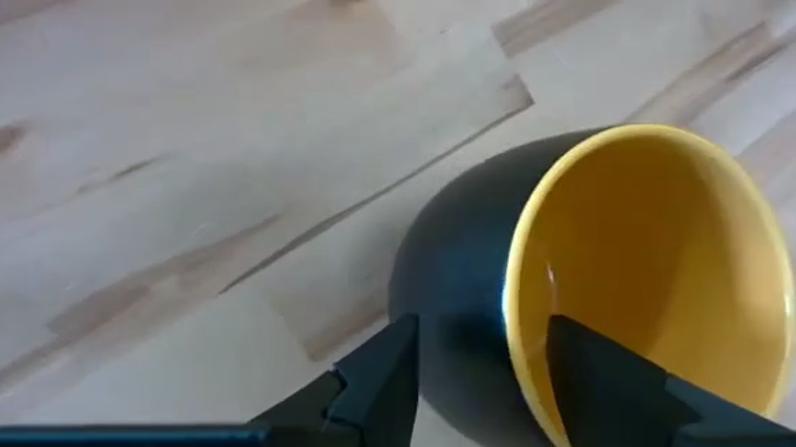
**Question:** What distance along the pointing axis separates the jaws from the dark mug?
A: 3 cm
B: 8 cm
C: 5 cm
**Answer:** C

**Question:** Where is the dark mug vertically relative to where my hand is pointing, in the wrist camera image? Measure in centimetres. Round it.
**Answer:** 1 cm up.

**Question:** sideways move needed to align with the dark mug?
A: 5 cm left
B: 5 cm right
**Answer:** B

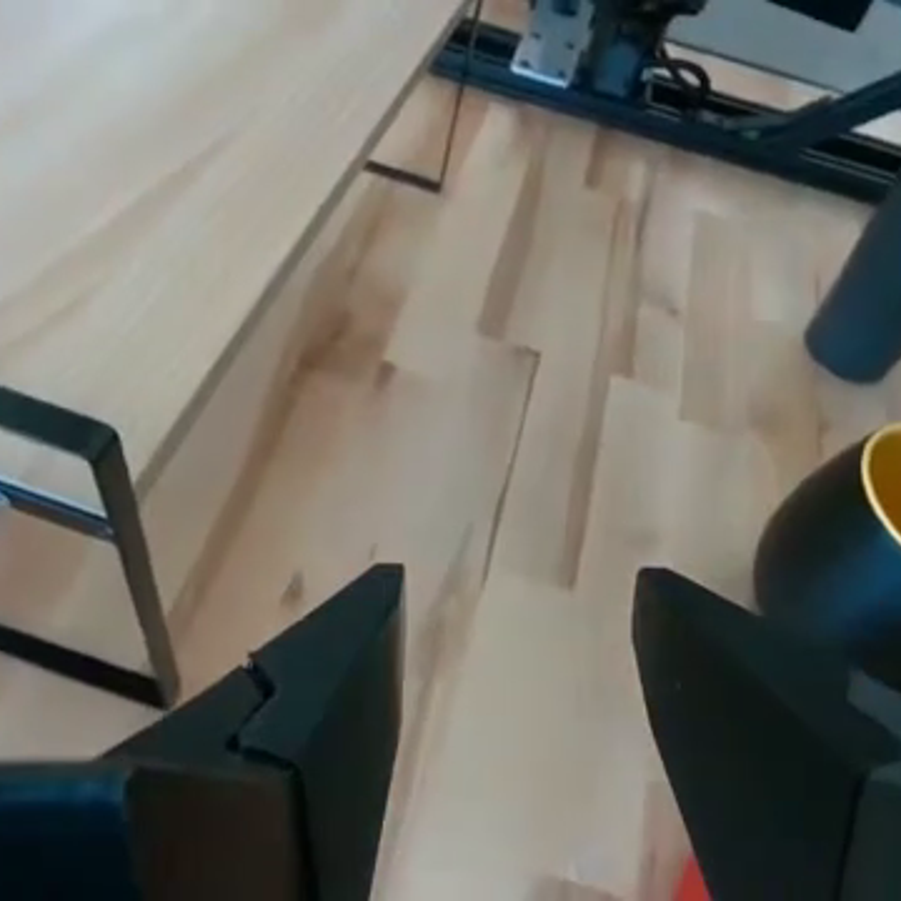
**Question:** What distance along the pointing axis separates the jaws from the dark mug at pixel x=857, y=549?
A: 37 cm
B: 20 cm
**Answer:** B

**Question:** sideways move needed to align with the dark mug at pixel x=857, y=549?
A: 15 cm left
B: 15 cm right
**Answer:** B

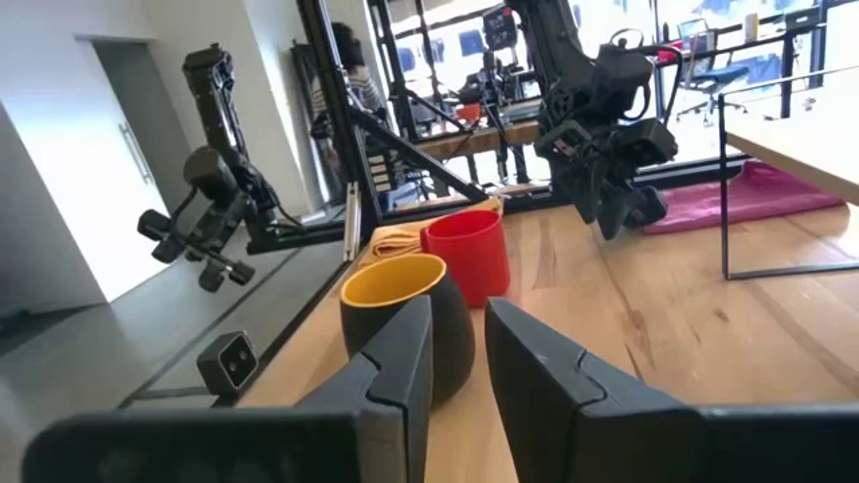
**Question:** What distance along the pointing axis separates the jaws from the red mug at pixel x=463, y=239?
A: 20 cm
B: 32 cm
**Answer:** B

**Question:** sideways move needed to align with the dark mug at pixel x=410, y=275?
A: 3 cm right
B: 3 cm left
**Answer:** B

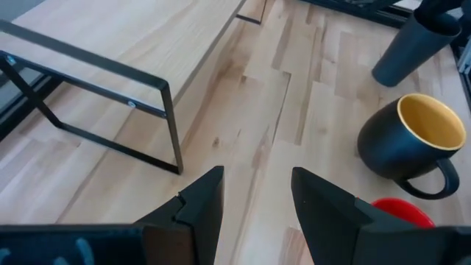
**Question:** What distance along the pointing axis separates the jaws from the dark mug at pixel x=413, y=135?
A: 25 cm
B: 17 cm
C: 36 cm
**Answer:** B

**Question:** sideways move needed to align with the dark mug at pixel x=413, y=135?
A: 20 cm left
B: 20 cm right
**Answer:** B

